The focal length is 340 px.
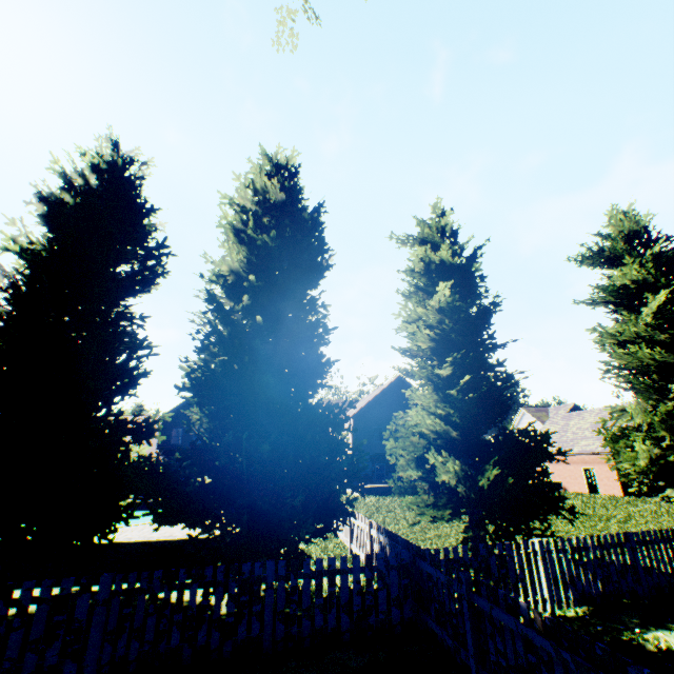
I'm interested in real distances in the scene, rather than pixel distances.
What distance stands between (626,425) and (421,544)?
1020 cm

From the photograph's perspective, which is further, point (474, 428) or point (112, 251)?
point (474, 428)

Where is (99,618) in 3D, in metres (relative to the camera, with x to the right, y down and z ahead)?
(-3.52, 4.18, 5.00)

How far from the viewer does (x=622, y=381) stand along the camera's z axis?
47.2ft

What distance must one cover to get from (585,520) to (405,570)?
15.5 metres

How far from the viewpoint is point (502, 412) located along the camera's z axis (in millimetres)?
10164

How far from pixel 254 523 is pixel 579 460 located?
35132 mm

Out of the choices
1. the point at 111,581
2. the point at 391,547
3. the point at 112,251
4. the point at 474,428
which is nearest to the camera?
the point at 111,581

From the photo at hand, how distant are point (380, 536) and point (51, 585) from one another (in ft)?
20.9

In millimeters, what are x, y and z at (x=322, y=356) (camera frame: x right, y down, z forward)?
(-326, 447, 7727)

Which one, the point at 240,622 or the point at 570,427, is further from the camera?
the point at 570,427

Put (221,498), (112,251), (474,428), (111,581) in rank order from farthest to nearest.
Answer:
(474,428), (112,251), (221,498), (111,581)

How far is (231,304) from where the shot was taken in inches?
348

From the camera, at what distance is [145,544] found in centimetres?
671

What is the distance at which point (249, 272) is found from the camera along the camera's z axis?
341 inches

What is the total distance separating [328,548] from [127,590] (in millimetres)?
7946

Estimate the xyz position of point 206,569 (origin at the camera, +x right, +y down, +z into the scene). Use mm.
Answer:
(-2120, 3784, 5492)

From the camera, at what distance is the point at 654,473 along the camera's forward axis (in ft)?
40.7

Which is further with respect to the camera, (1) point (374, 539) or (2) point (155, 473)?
(1) point (374, 539)

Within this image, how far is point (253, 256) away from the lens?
324 inches

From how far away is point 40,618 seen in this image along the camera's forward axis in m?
4.86

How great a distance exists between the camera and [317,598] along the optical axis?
18.8 feet

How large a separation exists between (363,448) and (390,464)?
9.90 feet
